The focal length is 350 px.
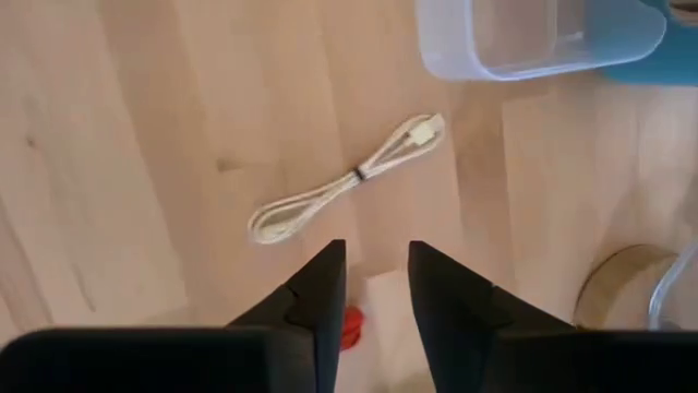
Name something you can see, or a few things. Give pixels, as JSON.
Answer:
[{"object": "small cream tied cable", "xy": [351, 180]}]

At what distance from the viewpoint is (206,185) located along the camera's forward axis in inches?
10.30

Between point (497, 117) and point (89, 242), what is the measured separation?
0.333m

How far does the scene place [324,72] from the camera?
0.862ft

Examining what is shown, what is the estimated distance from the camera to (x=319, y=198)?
0.276 metres

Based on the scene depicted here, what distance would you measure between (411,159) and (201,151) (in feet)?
0.534

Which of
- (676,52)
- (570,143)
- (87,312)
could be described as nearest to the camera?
(676,52)

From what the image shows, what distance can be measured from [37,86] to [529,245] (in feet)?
1.328

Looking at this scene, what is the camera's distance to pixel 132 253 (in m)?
0.261

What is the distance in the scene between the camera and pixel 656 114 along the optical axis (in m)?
0.332

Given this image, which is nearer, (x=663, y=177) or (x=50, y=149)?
(x=50, y=149)

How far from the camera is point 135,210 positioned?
0.255 metres

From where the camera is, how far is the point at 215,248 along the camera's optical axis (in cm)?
27.2

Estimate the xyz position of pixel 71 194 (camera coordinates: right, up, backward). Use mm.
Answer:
(-193, 1, -244)

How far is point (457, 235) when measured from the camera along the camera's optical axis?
0.314 m

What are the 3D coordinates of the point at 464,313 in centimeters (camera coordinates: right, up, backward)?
(2.3, -2.3, -6.9)

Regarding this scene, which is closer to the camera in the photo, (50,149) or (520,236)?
(50,149)

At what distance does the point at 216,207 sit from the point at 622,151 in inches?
14.55
